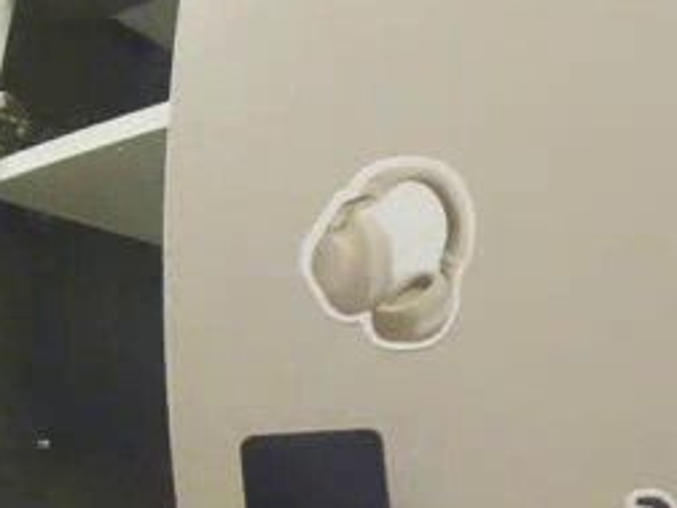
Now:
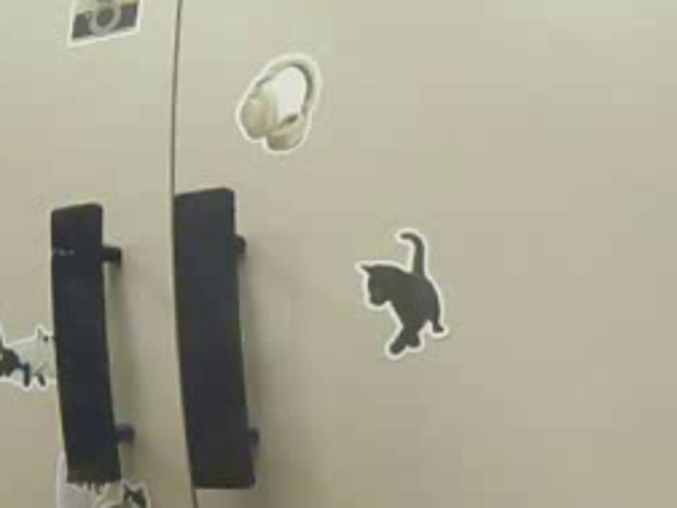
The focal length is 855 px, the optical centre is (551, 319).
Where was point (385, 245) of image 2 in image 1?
out of view
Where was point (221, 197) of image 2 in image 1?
[354, 452]
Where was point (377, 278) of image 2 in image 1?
out of view
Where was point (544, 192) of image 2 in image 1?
out of view
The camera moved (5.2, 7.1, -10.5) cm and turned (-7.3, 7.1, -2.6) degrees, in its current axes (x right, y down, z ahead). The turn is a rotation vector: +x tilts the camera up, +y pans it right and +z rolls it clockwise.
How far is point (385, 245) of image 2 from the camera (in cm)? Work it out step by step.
Same point in image 1: out of view, so can't triangulate
Depth ≈ 37.1 cm
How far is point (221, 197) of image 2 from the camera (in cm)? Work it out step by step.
Same point in image 1: (354, 452)
Lens distortion: too large to triangulate
Depth ≈ 35.2 cm
